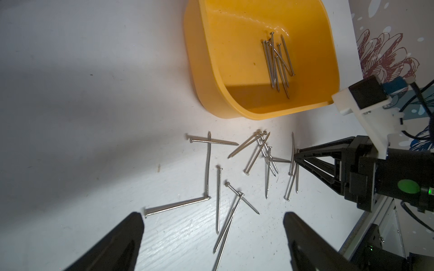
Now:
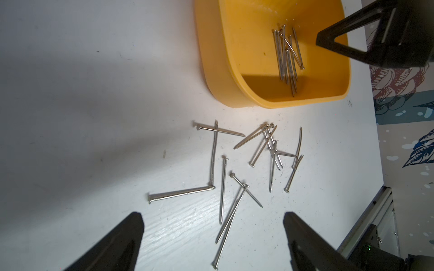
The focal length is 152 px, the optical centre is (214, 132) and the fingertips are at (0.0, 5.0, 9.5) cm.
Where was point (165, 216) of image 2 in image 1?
[161, 229]
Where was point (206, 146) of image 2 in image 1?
[200, 157]
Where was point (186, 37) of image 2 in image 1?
[176, 44]
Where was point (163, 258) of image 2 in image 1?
[161, 270]
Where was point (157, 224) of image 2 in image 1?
[154, 237]
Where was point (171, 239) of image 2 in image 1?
[168, 252]
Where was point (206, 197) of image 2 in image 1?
[202, 207]
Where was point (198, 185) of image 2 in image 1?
[193, 196]
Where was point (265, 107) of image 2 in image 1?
[252, 119]
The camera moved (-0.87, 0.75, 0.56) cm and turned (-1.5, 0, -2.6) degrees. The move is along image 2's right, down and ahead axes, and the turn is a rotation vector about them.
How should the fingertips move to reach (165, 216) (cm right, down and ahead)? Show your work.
Match in image 1: (161, 229)
Lens distortion: small
With the camera's turn undone = (161, 229) rotated by (1.5, 0, 2.6) degrees = (158, 221)
Disparity in x = 158 - 165 = -7 px, too small to triangulate
Depth by eye ≈ 15.2 cm
Right of the camera ≈ -4.9 cm
Down from the camera ≈ 7.8 cm
From the fingertips = (right, down, depth) - fingertips = (-4.9, 7.8, 15.2) - (0.0, 5.0, 9.5) = (-4.9, 2.8, 5.7) cm
Between the fingers? no
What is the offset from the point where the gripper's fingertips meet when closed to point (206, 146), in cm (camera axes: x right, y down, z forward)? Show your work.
Match in image 1: (200, 157)
Lens distortion: small
With the camera's turn undone = (200, 157) rotated by (1.5, 0, 2.6) degrees = (199, 152)
Disparity in x = 199 - 206 = -7 px, too small to triangulate
Depth by eye ≈ 17.8 cm
Right of the camera = (x - centre x) * depth / focal length = (206 - 214) * 17.8 / 152 = -0.9 cm
Down from the camera = (y - centre y) * depth / focal length = (146 - 132) * 17.8 / 152 = 1.6 cm
From the fingertips = (right, down, depth) - fingertips = (-0.9, 1.6, 17.8) - (0.0, 5.0, 9.5) = (-0.9, -3.4, 8.3) cm
Between the fingers? no
